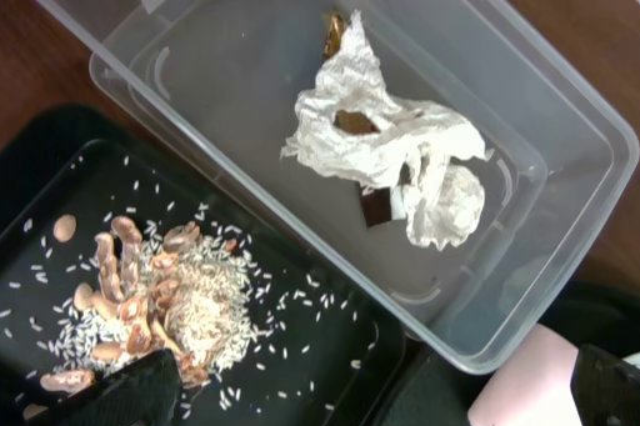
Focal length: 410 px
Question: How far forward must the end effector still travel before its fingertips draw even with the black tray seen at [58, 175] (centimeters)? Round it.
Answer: I'd say 19 cm.

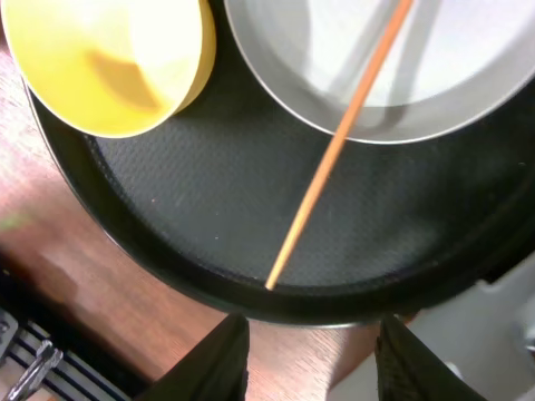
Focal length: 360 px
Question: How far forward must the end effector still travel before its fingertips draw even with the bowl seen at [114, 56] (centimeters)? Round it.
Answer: I'd say 19 cm.

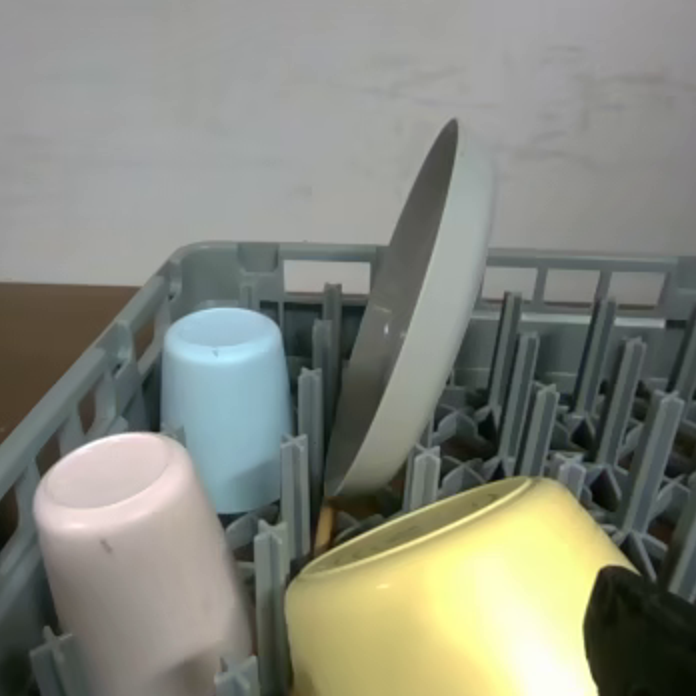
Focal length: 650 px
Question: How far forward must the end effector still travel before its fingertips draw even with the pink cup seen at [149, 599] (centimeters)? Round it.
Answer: I'd say 9 cm.

